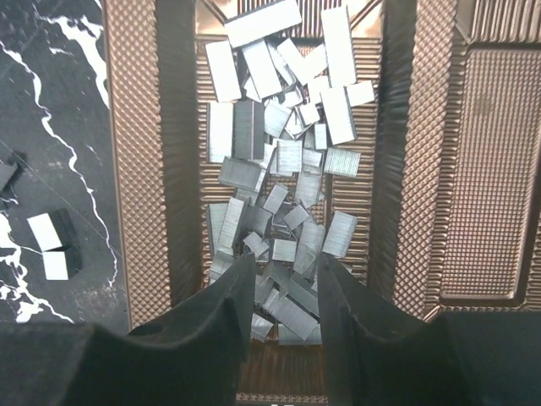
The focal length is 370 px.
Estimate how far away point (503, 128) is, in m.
0.184
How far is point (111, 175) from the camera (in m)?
0.196
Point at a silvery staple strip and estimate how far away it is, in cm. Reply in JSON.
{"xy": [222, 67], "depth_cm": 17.5}
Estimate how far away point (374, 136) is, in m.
0.182
